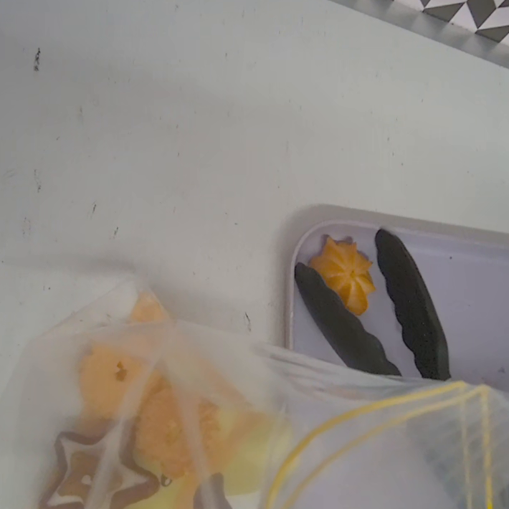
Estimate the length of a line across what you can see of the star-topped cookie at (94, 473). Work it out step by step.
Real size ≈ 4.9 cm
Opposite edges: (56, 454), (144, 498)
Size in pixels = √((144 - 56)² + (498 - 454)²) = 98 px
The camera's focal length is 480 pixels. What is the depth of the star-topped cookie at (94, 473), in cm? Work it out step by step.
Distance from the camera = focal length · real size / size in pixels = 480 · 4.9 / 98 = 24.0 cm
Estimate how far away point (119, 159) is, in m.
0.283
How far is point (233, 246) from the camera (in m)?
0.293
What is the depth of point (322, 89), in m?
0.340
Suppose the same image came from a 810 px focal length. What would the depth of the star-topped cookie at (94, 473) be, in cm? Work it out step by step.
Distance from the camera = focal length · real size / size in pixels = 810 · 4.9 / 98 = 40.5 cm
